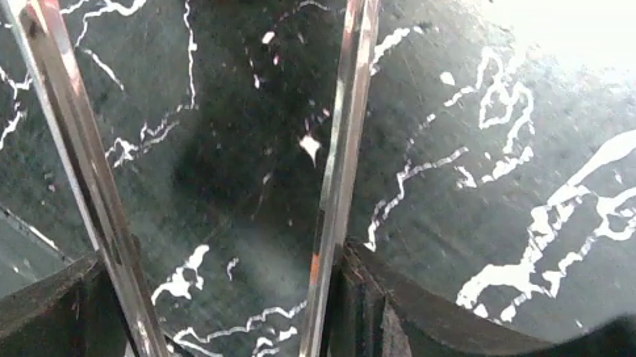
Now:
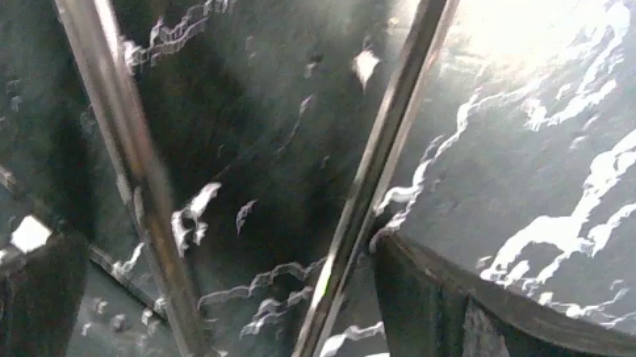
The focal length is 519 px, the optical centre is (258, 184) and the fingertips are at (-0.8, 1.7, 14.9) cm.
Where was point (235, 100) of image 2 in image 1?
[210, 179]
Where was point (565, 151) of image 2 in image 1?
[501, 208]
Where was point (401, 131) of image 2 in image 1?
[344, 188]
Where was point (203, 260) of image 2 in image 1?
[204, 307]
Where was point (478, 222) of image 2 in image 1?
[433, 272]
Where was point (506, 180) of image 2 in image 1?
[452, 235]
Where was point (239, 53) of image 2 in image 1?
[208, 143]
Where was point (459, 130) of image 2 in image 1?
[399, 195]
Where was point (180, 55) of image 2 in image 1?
[164, 149]
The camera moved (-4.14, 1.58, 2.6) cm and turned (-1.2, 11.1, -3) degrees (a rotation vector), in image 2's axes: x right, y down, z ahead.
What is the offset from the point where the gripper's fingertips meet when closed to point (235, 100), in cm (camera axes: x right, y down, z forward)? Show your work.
In image 1: (210, 179)
Lens distortion: small
With the camera's turn undone = (210, 179) rotated by (1.2, -11.1, 3) degrees = (106, 162)
Disparity in x = 106 − 235 = -129 px
Pixels from centre = 106 − 258 = -152 px
Depth = (focal length × move right − pixels from centre × move ahead) / disparity = (519 × (-4.14) − (-152) × 2.6) / (-129) = (-2148.66 − (-395.2)) / (-129) = -1753.46 / (-129) = 13.6 cm
Right of the camera = (x − centre x) × depth / focal length = (235 − 258) × 13.6 / 519 = -0.6 cm
Down from the camera = (y − centre y) × depth / focal length = (100 − 184) × 13.6 / 519 = -2.2 cm
From the fingertips = (right, down, depth) − fingertips = (-0.6, -2.2, 13.6) − (-0.8, 1.7, 14.9) = (0.2, -3.9, -1.3) cm
Would closing now pinch that exact spot? no
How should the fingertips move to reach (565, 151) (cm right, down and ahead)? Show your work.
In image 1: (501, 208)
Lens distortion: small
With the camera's turn undone = (501, 208) rotated by (1.2, -11.1, 3) degrees = (386, 205)
Disparity in x = 386 − 565 = -179 px
Pixels from centre = 386 − 258 = 128 px
Depth = (focal length × move right − pixels from centre × move ahead) / disparity = (519 × (-4.14) − 128 × 2.6) / (-179) = (-2148.66 − 332.8) / (-179) = -2481.46 / (-179) = 13.9 cm
Right of the camera = (x − centre x) × depth / focal length = (565 − 258) × 13.9 / 519 = 8.2 cm
Down from the camera = (y − centre y) × depth / focal length = (151 − 184) × 13.9 / 519 = -0.9 cm
From the fingertips = (right, down, depth) − fingertips = (8.2, -0.9, 13.9) − (-0.8, 1.7, 14.9) = (9.0, -2.6, -1.0) cm
Would closing now pinch that exact spot? no
